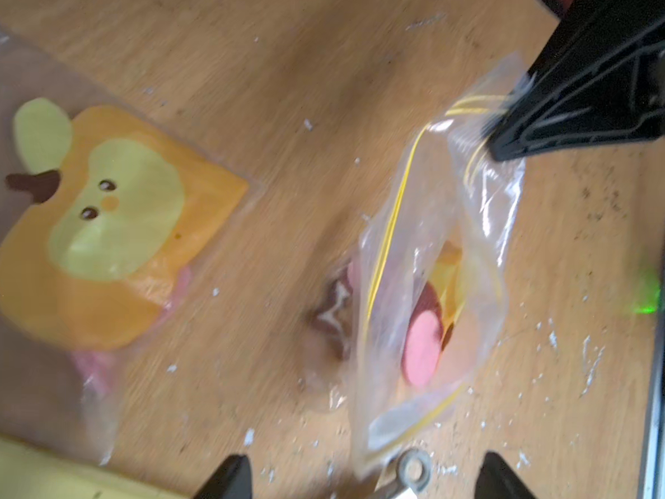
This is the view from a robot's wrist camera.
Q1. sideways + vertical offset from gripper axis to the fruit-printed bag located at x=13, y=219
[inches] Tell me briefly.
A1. Just 6.7in left and 0.8in up.

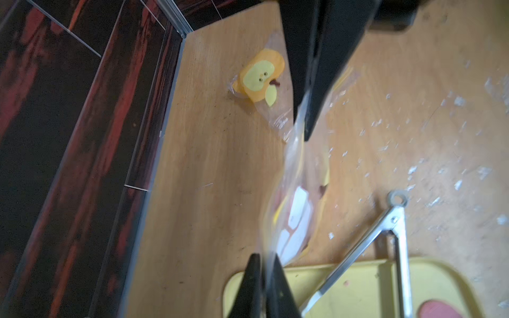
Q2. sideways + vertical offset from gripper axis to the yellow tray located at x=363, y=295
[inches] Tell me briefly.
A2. Just 5.1in right and 6.2in down.

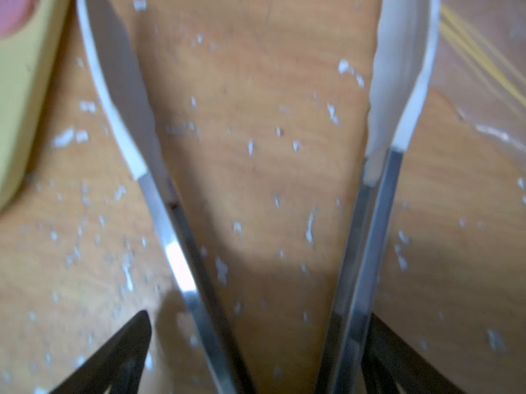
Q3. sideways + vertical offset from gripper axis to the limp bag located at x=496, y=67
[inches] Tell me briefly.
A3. Just 4.7in right and 3.6in up.

